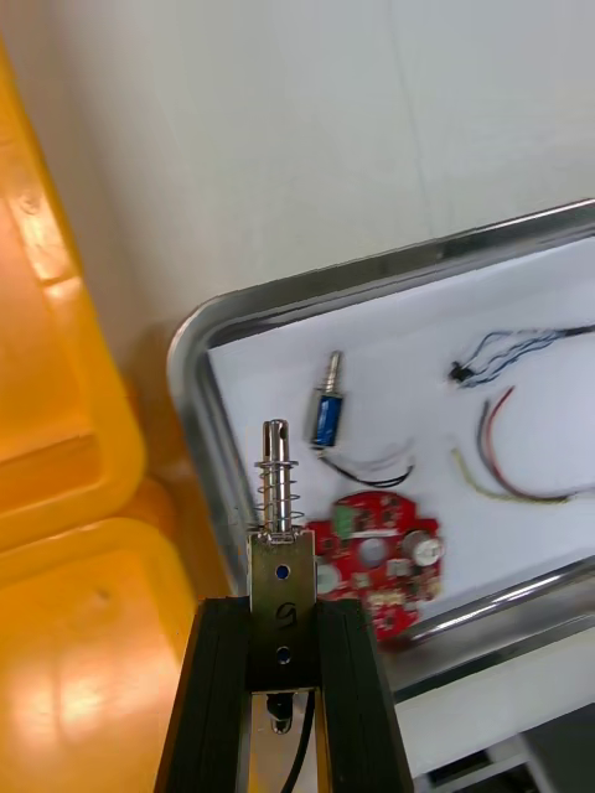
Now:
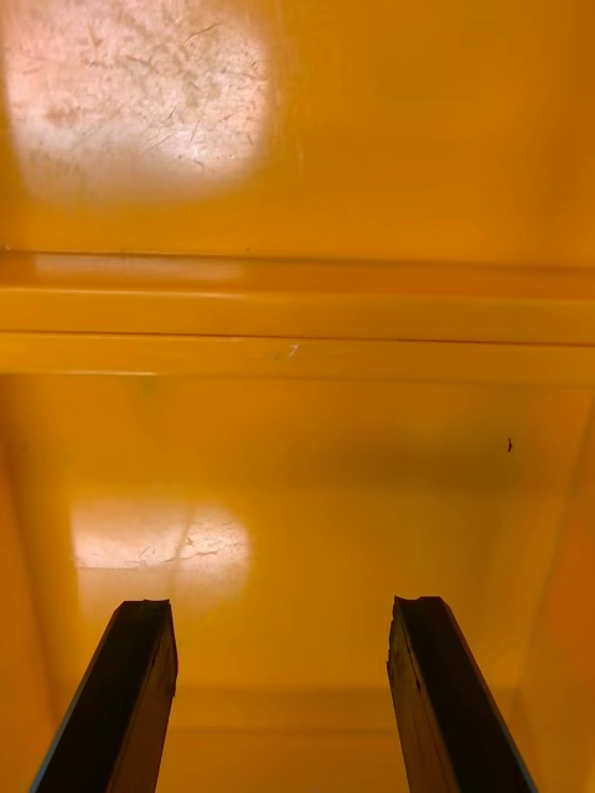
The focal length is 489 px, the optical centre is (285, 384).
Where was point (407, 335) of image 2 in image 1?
out of view
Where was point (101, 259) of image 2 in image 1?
out of view
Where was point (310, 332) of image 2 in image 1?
out of view
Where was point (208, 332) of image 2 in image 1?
out of view
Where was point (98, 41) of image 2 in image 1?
out of view
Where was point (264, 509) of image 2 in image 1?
out of view
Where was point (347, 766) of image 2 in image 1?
out of view
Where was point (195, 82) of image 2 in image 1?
out of view
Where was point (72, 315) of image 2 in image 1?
out of view
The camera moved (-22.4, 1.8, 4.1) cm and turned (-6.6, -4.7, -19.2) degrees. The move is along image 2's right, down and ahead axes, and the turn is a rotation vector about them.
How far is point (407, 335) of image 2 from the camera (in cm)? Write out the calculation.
In image 1: out of view, so can't triangulate
Depth by eye ≈ 16.4 cm
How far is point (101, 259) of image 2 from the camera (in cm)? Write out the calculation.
In image 1: out of view, so can't triangulate
Depth by eye ≈ 21.2 cm
